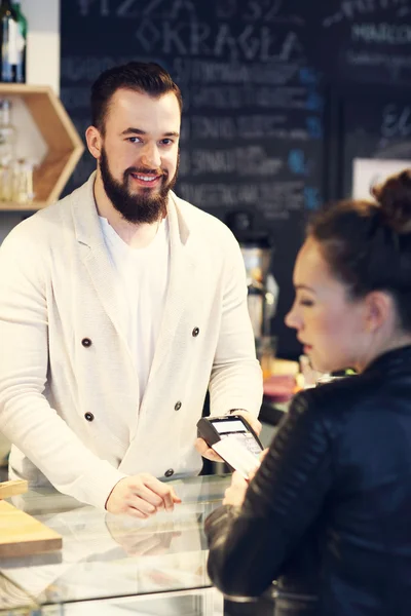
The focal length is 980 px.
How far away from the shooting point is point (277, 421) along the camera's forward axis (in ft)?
11.1

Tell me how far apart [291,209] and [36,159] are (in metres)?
1.69

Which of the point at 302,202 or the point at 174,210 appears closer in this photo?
the point at 174,210

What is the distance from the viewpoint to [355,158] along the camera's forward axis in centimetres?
514

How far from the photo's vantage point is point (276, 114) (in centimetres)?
500

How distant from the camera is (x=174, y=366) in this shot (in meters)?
2.29

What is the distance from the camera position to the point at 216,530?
134 cm

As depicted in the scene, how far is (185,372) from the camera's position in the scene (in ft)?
7.59

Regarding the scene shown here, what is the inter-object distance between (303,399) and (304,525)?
15 centimetres

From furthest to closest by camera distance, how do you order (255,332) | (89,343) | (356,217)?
(255,332) → (89,343) → (356,217)

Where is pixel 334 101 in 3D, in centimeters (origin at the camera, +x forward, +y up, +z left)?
(507, 107, -67)

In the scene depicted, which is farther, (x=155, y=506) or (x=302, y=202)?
(x=302, y=202)

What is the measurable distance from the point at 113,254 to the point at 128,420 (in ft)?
1.31

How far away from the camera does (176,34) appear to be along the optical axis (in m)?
4.78

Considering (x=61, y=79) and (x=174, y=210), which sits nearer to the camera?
(x=174, y=210)

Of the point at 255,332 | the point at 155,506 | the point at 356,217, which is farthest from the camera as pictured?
the point at 255,332

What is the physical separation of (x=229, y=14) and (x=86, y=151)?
1026 millimetres

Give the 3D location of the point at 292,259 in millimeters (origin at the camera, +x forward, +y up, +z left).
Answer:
(5078, 252, -449)

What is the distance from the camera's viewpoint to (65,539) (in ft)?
5.62

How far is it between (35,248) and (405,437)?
4.24 feet

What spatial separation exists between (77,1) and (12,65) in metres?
1.11

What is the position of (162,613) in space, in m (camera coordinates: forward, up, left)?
(1.55, -0.48, 0.07)

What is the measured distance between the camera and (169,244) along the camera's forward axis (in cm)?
240
